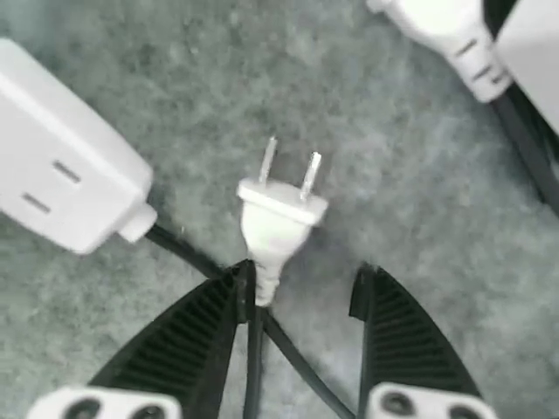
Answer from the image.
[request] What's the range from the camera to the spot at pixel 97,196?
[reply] 9.6cm
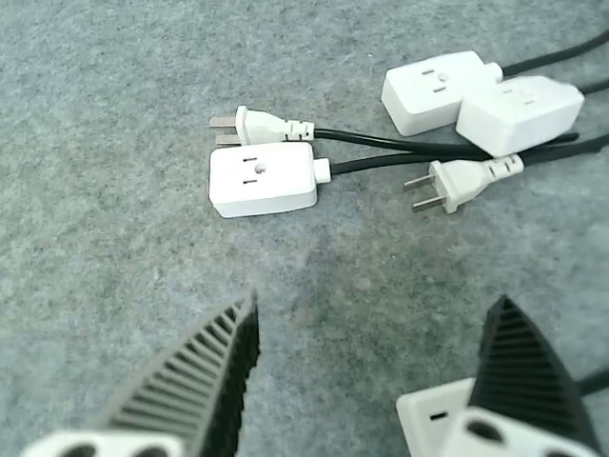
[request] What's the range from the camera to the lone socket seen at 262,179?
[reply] 19.5cm
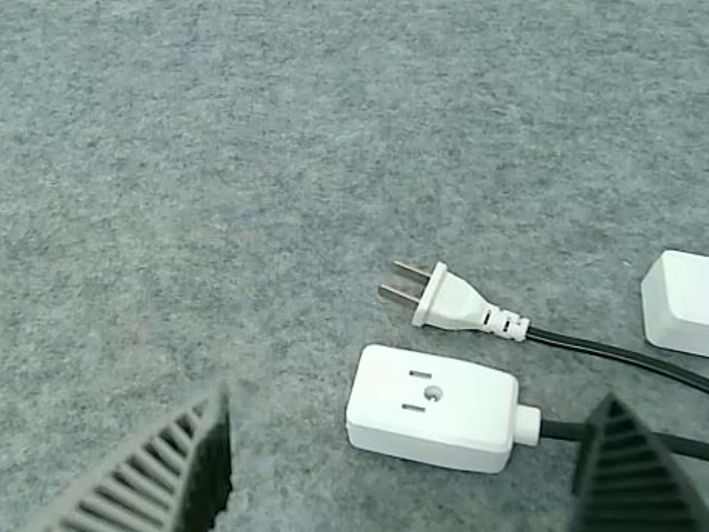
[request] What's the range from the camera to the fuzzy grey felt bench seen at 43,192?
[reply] 29.9cm
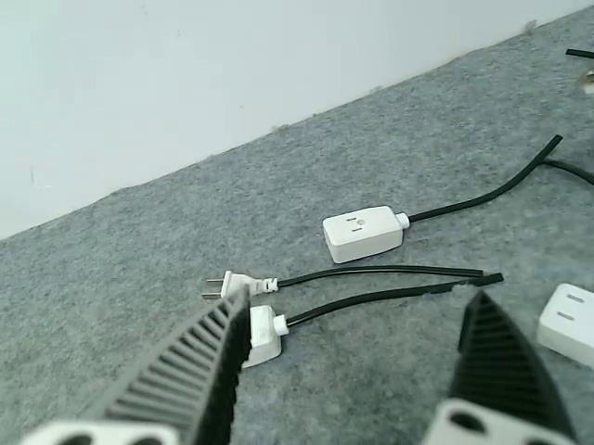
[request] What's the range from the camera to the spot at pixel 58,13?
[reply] 36.5cm
